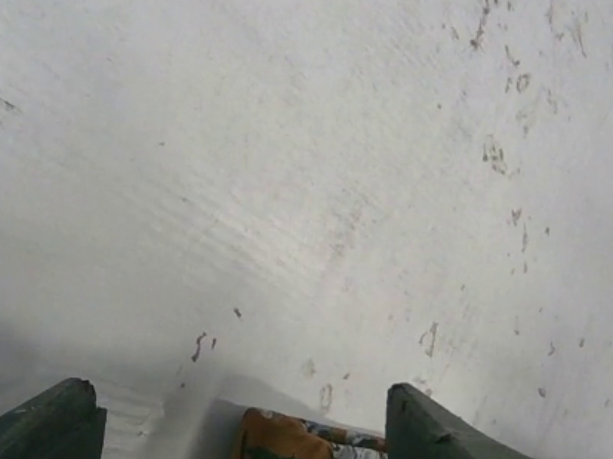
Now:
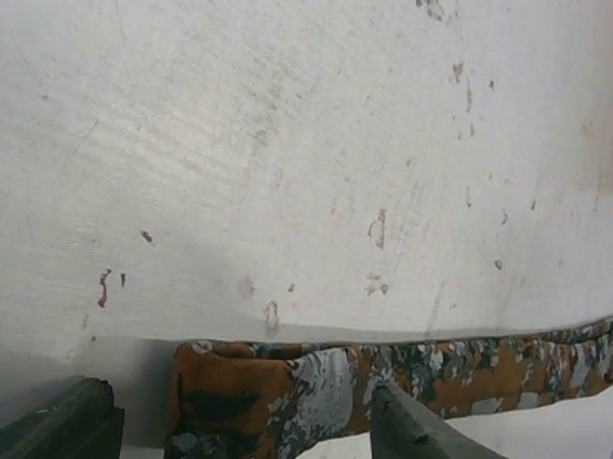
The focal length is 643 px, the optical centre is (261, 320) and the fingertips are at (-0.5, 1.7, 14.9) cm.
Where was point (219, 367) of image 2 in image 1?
[277, 432]
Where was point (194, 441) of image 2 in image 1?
out of view
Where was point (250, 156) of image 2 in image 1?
[328, 262]
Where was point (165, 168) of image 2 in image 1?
[260, 262]
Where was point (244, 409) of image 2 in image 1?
out of view
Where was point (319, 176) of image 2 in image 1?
[382, 287]
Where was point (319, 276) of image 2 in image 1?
[371, 370]
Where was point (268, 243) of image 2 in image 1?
[332, 335]
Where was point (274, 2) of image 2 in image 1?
[364, 148]
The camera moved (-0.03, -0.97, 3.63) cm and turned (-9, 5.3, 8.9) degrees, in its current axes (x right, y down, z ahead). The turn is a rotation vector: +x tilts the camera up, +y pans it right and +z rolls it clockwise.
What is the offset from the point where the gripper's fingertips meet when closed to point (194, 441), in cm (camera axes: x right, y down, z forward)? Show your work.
In image 1: out of view, so can't triangulate
Estimated depth ≈ 15.0 cm
Right of the camera = (x − centre x) × depth / focal length = (194 − 261) × 15.0 / 643 = -1.6 cm
Down from the camera = (y − centre y) × depth / focal length = (441 − 320) × 15.0 / 643 = 2.8 cm
Offset = (right, down, depth) − fingertips = (-1.6, 2.8, 15.0) − (-0.5, 1.7, 14.9) = (-1.1, 1.1, 0.1) cm
Between the fingers? yes
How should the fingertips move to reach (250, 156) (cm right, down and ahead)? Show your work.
In image 1: (328, 262)
Lens distortion: small
Without the rotation = (328, 262) rotated by (9, -5.3, -8.9) degrees = (251, 153)
Disparity in y = 153 − 156 = -3 px, too small to triangulate
Estimated depth ≈ 17.1 cm
Right of the camera = (x − centre x) × depth / focal length = (250 − 261) × 17.1 / 643 = -0.3 cm
Down from the camera = (y − centre y) × depth / focal length = (156 − 320) × 17.1 / 643 = -4.4 cm
Offset = (right, down, depth) − fingertips = (-0.3, -4.4, 17.1) − (-0.5, 1.7, 14.9) = (0.2, -6.1, 2.2) cm
Between the fingers? no
